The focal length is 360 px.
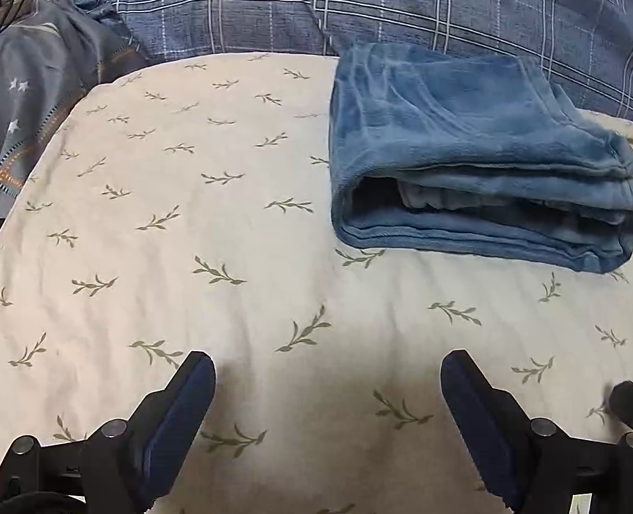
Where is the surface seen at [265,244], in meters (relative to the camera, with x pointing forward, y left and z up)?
(0.183, 0.026, 0.007)

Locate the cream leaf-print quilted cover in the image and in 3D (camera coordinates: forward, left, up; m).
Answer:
(207,236), at (0.185, 0.058, 0.011)

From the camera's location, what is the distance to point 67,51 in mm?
305

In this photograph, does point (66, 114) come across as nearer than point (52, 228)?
No

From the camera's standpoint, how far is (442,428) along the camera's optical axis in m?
0.129

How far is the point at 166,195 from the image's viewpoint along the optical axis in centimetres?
20.7

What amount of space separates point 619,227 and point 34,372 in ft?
1.144

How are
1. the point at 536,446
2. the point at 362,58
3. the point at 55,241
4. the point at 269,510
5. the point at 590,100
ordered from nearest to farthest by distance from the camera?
1. the point at 536,446
2. the point at 269,510
3. the point at 55,241
4. the point at 362,58
5. the point at 590,100

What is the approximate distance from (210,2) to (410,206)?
1.337 feet

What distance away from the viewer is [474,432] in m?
0.083

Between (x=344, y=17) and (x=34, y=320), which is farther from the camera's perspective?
(x=344, y=17)

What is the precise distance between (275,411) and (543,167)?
166 millimetres

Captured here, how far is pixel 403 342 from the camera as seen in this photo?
152 mm

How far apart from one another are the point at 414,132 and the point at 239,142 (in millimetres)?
134

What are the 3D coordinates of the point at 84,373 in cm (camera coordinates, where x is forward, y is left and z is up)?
(12.9, 10.4, -5.2)

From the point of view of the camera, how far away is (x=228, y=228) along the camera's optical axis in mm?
190

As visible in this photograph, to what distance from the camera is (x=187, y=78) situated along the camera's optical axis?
1.044ft

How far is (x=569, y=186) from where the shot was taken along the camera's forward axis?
0.148 m
